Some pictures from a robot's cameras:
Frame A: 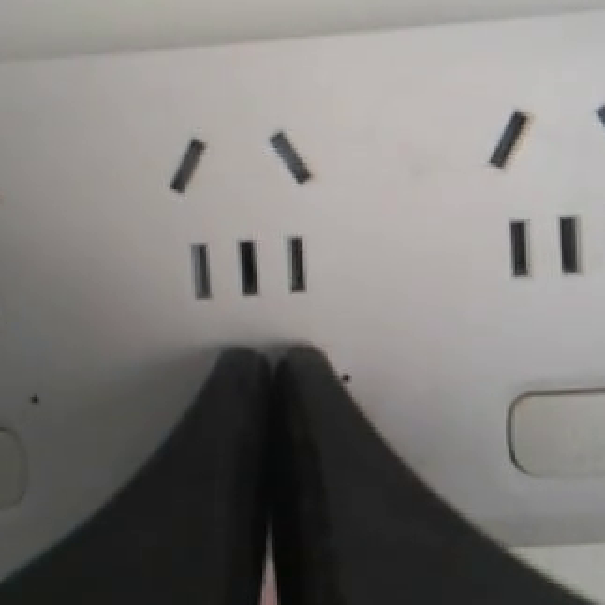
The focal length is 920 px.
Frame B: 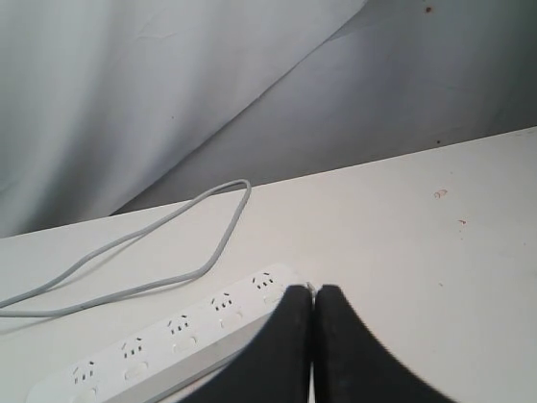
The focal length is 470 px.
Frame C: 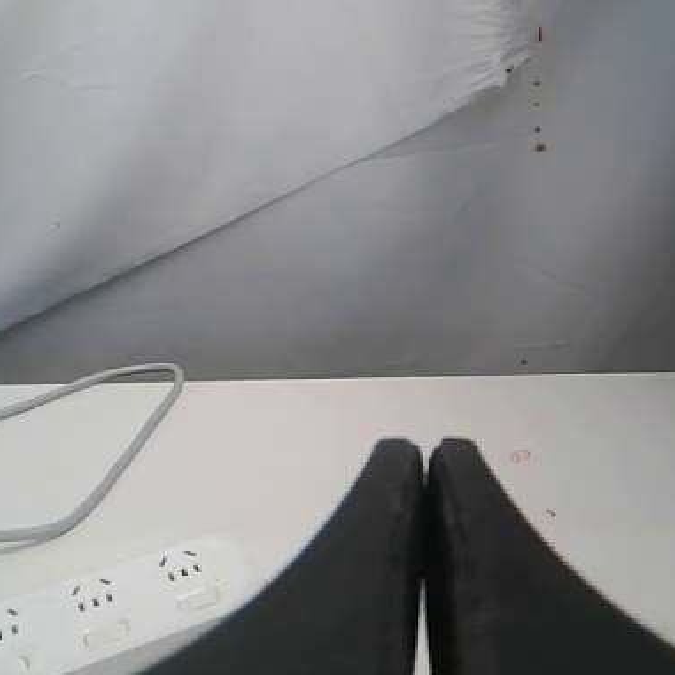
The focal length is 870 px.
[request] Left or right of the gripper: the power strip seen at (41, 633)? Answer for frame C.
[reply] Left.
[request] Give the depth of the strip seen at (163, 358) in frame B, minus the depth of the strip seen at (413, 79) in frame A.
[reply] 0.278 meters.
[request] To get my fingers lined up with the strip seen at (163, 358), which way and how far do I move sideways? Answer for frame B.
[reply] Left: 0.117 meters.
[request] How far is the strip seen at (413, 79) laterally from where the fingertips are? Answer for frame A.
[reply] Right: 0.018 meters.
